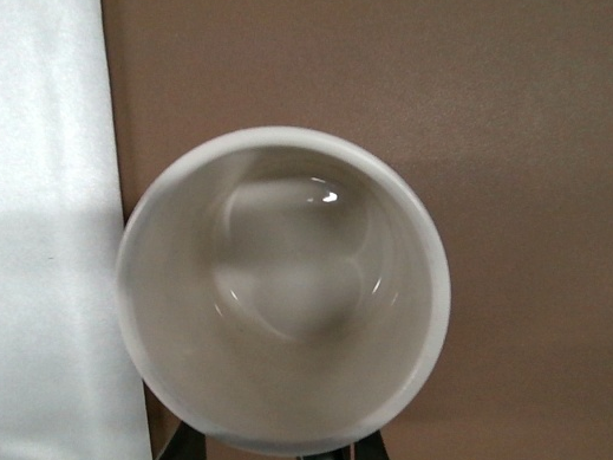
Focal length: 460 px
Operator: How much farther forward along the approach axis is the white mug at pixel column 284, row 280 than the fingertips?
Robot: 46 mm
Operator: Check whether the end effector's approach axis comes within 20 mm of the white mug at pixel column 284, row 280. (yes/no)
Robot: no
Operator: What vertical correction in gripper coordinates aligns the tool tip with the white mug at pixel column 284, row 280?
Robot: up by 50 mm
